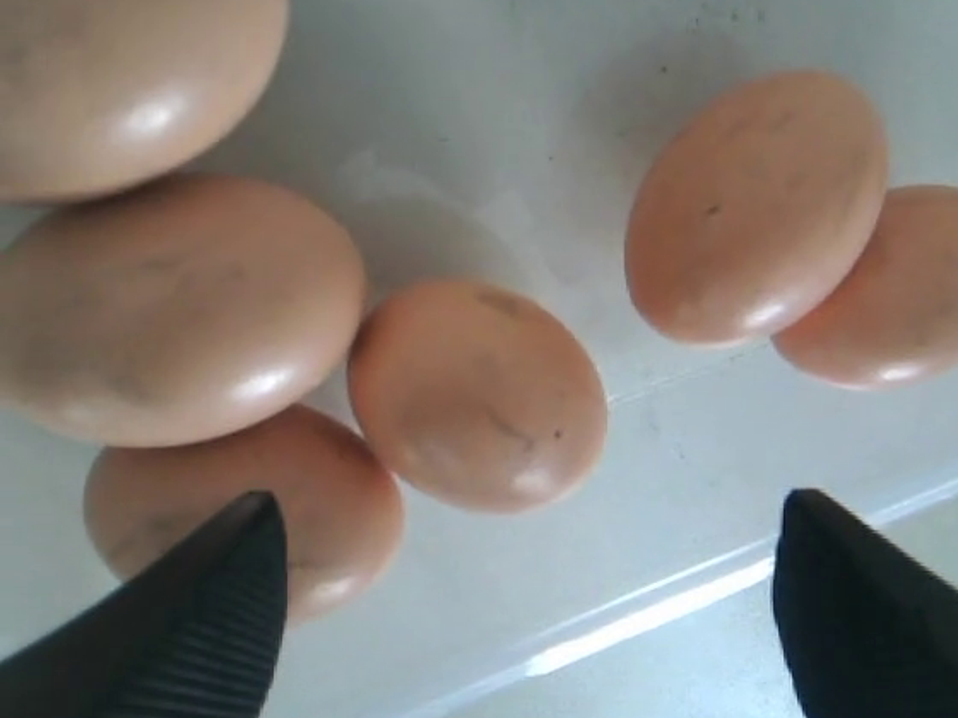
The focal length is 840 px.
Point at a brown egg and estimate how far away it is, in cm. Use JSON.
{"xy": [755, 214], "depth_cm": 15.2}
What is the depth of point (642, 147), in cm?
18.2
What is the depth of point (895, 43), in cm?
19.2
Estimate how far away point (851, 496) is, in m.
0.262
